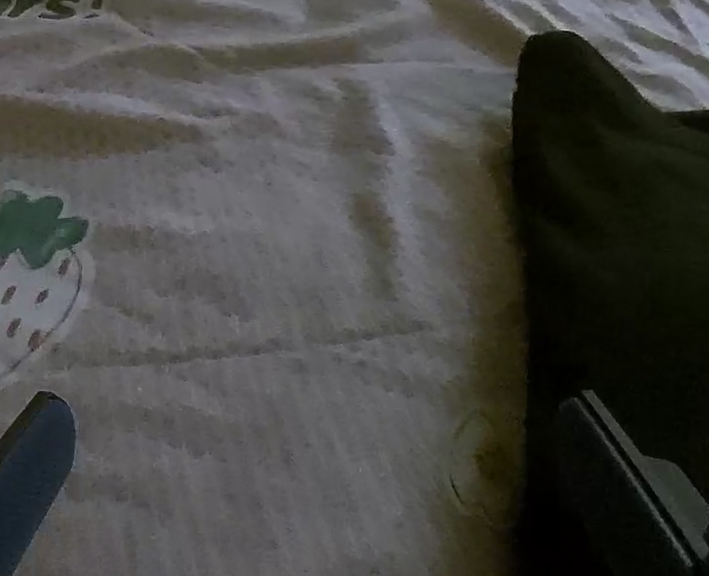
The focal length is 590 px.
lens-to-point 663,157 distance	21.1 cm
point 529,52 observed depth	21.4 cm
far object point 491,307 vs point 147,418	point 491,307
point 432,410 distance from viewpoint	15.5 cm
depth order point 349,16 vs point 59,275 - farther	point 349,16
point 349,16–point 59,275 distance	16.2 cm
